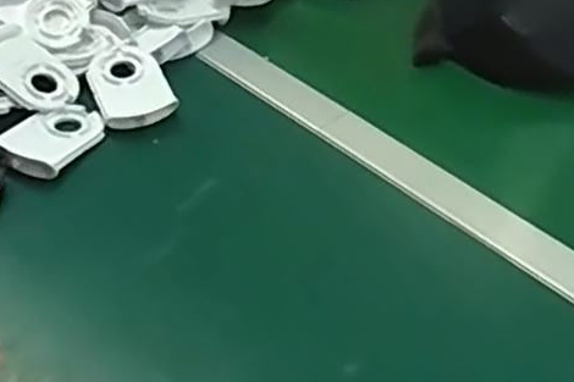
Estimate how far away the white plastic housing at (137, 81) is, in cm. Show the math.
Opposite edges: (110, 47), (149, 125)
True span ≈ 7.2 cm
Span in the image = √((149 − 110)² + (125 − 47)²) = 87 px
Focal length ≈ 840 px
Distance = focal length × true span / span in the image = 840 × 7.2 / 87 = 69.5 cm
